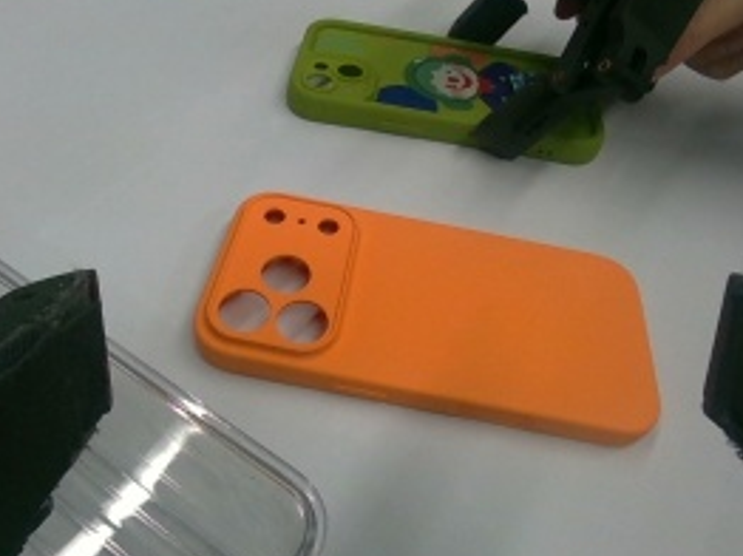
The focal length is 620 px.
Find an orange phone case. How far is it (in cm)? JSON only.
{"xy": [423, 316], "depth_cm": 21.0}
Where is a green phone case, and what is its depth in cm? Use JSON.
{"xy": [389, 80], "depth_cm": 30.1}
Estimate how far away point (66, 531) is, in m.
0.163
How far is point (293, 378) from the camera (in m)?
0.197
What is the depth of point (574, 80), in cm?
24.7
